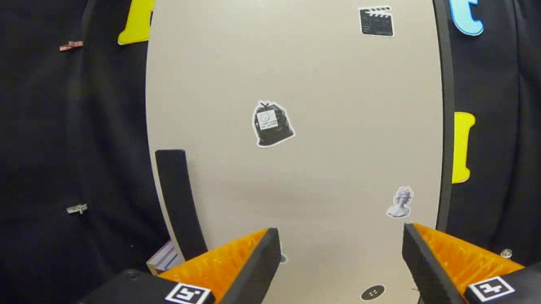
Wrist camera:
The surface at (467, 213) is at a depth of 85 centimeters.
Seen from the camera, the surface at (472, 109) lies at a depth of 77 centimeters.
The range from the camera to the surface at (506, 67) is 71 centimeters.
